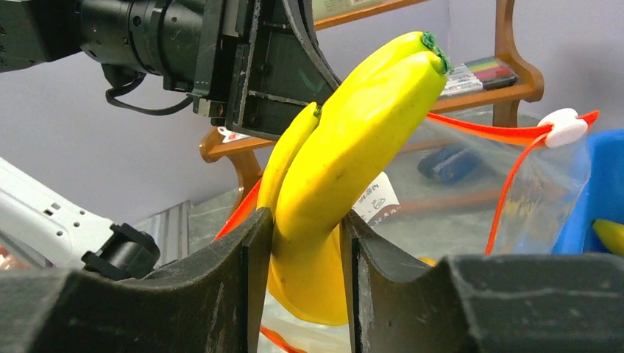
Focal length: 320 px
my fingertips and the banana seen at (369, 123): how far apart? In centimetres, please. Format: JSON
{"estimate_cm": 6.5}
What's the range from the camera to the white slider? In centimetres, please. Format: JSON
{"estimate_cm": 13.7}
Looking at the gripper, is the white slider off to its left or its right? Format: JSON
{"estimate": "right"}
